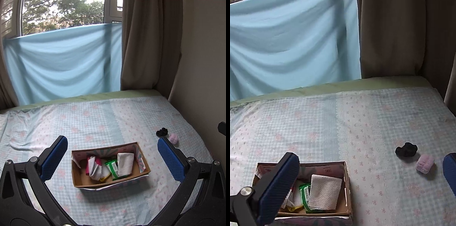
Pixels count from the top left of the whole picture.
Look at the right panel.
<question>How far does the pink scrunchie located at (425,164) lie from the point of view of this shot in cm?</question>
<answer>approximately 48.9 cm</answer>
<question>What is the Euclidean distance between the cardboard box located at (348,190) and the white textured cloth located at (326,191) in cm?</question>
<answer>approximately 8.1 cm</answer>
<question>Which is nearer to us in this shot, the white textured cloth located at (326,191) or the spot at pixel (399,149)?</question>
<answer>the white textured cloth located at (326,191)</answer>
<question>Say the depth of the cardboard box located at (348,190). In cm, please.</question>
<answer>approximately 44.0 cm</answer>
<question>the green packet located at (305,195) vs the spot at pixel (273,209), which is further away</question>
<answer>the green packet located at (305,195)</answer>
